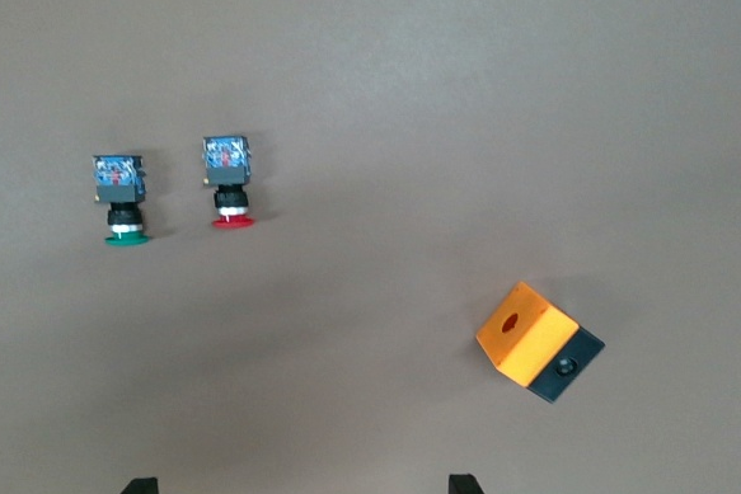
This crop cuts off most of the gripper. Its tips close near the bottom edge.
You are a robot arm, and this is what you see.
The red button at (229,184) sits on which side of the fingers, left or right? left
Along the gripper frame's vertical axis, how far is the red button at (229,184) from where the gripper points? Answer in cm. 13.3cm up
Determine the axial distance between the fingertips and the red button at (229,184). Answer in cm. 28.2cm
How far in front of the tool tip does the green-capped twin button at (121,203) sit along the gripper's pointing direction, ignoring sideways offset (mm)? 286mm
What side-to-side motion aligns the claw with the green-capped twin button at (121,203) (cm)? 17.7cm left
